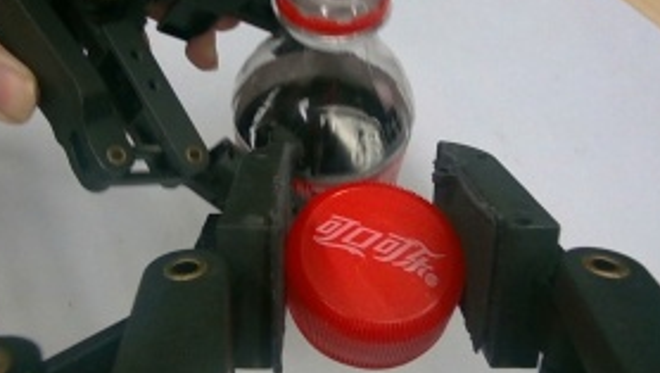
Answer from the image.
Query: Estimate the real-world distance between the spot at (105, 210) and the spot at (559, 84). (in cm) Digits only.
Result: 31.6
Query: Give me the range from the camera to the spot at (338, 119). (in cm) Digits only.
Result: 15.4
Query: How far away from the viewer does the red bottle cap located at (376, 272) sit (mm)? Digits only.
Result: 81
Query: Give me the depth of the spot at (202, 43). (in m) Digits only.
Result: 0.209
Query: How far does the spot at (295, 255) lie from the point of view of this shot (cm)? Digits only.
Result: 8.2
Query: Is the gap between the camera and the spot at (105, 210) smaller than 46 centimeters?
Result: Yes
